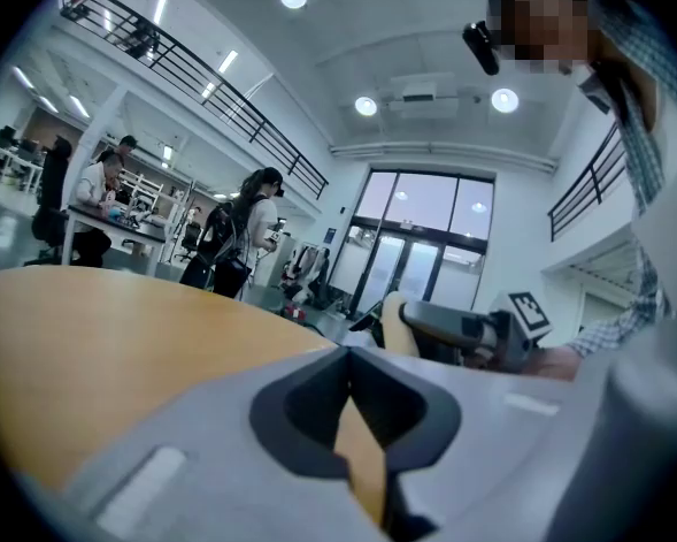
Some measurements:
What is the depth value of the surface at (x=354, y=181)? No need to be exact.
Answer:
About 4.12 m
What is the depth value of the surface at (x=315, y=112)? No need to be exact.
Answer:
About 3.22 m
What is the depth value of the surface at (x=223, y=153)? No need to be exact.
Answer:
About 2.26 m
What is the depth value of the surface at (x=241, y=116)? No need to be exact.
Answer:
About 2.23 m
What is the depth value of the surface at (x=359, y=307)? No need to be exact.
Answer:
About 3.77 m
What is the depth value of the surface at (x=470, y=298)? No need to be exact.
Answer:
About 2.79 m
